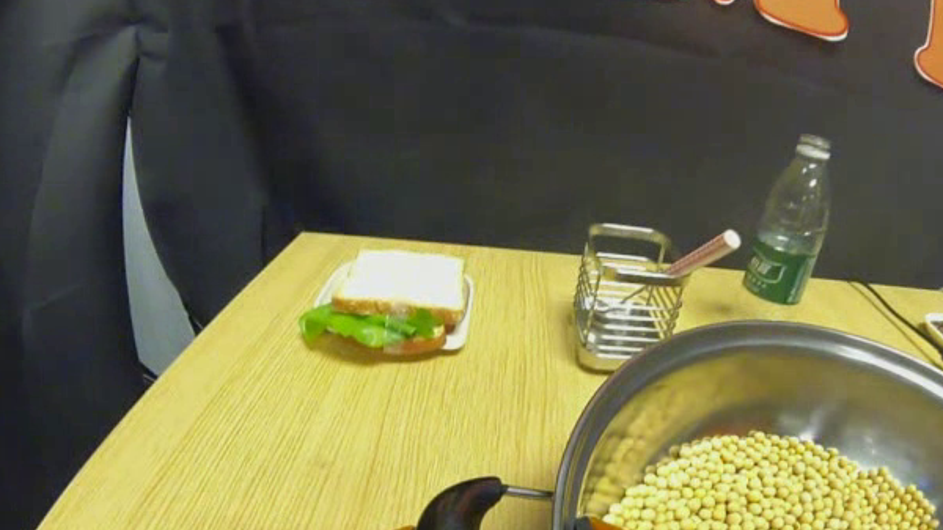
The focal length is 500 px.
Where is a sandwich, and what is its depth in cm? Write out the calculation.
Position in the image: (393, 309)
Endpoints: (332, 296), (465, 308)
Size in pixels = √((465 - 332)² + (308 - 296)²) = 134 px
True size ≈ 10.6 cm
Depth = focal length × true size / size in pixels = 500 × 10.6 / 134 = 39.6 cm
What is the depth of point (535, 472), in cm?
29.1
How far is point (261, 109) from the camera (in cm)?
63.1
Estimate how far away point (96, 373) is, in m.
0.568
